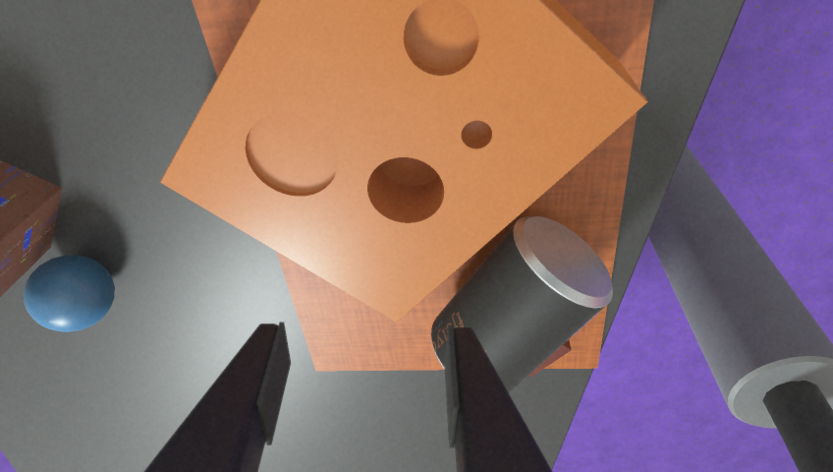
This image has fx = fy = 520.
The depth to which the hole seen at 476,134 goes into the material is 1.0 centimeters.
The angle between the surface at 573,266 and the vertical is 0°.
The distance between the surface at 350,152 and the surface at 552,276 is 13.1 centimeters.
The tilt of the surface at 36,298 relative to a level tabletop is 36°.
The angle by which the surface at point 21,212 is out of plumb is 0°.
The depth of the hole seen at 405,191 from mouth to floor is 3.9 centimeters.
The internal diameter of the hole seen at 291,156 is 4.8 centimeters.
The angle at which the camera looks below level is 53°.
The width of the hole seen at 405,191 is 4.1 centimeters.
